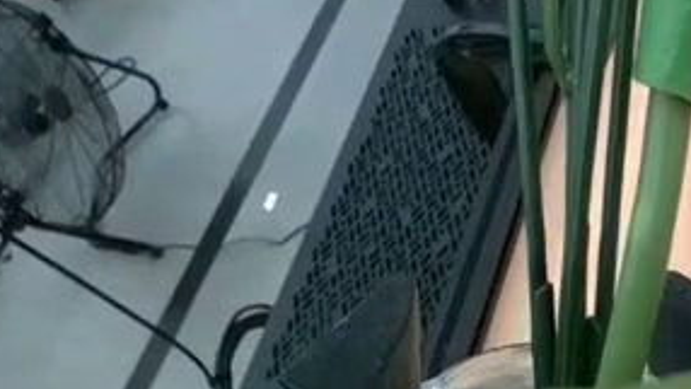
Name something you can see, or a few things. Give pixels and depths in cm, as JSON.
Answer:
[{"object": "floor fan", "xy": [37, 117], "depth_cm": 185.3}]

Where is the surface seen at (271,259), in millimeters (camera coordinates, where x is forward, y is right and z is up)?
(1679, -146, -135)

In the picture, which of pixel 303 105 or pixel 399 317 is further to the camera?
pixel 303 105

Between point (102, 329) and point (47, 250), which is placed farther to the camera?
point (47, 250)

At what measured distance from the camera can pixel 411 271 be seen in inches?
29.68

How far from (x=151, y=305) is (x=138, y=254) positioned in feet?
0.540

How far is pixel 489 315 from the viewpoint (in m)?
0.370

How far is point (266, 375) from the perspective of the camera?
0.780 metres

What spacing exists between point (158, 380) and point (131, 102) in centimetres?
90.4

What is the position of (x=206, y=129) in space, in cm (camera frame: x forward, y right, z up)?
(205.2, -34.4, 16.7)

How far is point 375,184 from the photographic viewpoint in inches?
32.95

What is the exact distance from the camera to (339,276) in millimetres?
798

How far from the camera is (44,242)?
2137 millimetres

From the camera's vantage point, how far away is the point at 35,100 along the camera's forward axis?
1861 millimetres

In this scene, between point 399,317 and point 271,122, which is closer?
point 399,317

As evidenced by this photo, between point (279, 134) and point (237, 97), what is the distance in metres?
0.222

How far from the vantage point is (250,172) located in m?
1.874

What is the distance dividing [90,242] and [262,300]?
22.50 inches
